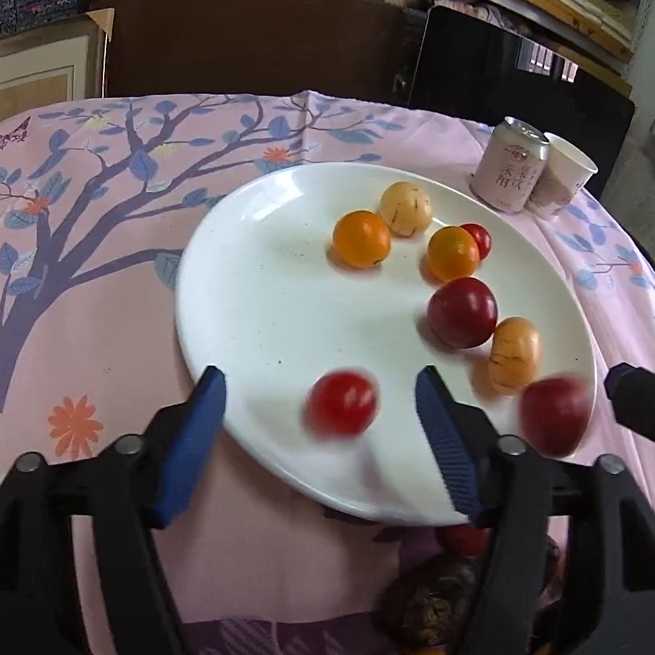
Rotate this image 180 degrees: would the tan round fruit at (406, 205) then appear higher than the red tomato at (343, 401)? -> No.
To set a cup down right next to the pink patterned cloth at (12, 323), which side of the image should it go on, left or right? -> Left.
